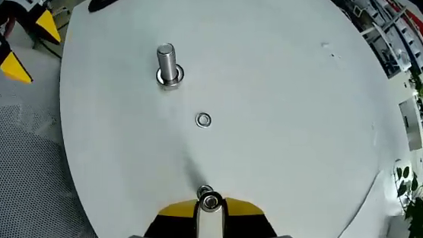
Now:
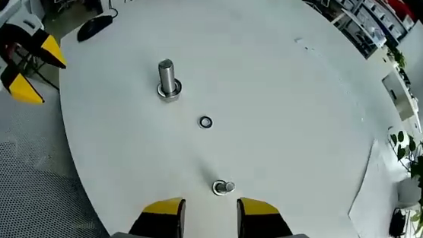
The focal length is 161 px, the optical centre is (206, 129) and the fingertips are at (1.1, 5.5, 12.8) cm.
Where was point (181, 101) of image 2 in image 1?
[181, 91]
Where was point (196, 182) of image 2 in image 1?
[183, 183]
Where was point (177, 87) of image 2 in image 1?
[179, 75]
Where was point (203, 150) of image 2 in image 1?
[196, 150]
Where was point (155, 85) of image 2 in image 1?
[155, 70]
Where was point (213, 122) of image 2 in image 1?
[211, 121]
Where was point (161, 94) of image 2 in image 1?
[160, 81]
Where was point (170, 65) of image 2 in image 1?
[170, 51]
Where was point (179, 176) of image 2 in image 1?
[165, 174]
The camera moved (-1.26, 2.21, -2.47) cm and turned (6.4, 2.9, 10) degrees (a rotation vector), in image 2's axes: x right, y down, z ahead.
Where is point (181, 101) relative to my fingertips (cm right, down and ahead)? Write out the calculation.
Match in image 1: (181, 91)
Lens distortion: small
With the camera's turn undone = (181, 91) rotated by (-6.4, -2.9, -10) degrees = (169, 115)
Parallax in y = 115 - 101 = 14 px
Pixels from centre = 115 - 129 = -14 px
Depth = (focal length * move down - pixels from centre * move ahead) / parallax = (161 * 2.21 - (-14) * (-2.47)) / 14 = (355.81 - 34.58) / 14 = 321.23 / 14 = 22.9 cm
Right of the camera = (x - centre x) * depth / focal length = (181 - 206) * 22.9 / 161 = -3.6 cm
Down from the camera = (y - centre y) * depth / focal length = (101 - 129) * 22.9 / 161 = -4.0 cm
Offset = (right, down, depth) - fingertips = (-3.6, -4.0, 22.9) - (1.1, 5.5, 12.8) = (-4.7, -9.5, 10.1) cm
Between the fingers? no
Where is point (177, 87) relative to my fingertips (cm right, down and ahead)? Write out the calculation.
Match in image 1: (179, 75)
Lens distortion: too large to triangulate
Depth by eye: about 22.7 cm
Right of the camera = (x - centre x) * depth / focal length = (177 - 206) * 22.7 / 161 = -4.1 cm
Down from the camera = (y - centre y) * depth / focal length = (87 - 129) * 22.7 / 161 = -5.9 cm
Offset = (right, down, depth) - fingertips = (-4.1, -5.9, 22.7) - (1.1, 5.5, 12.8) = (-5.2, -11.4, 9.9) cm
Between the fingers? no
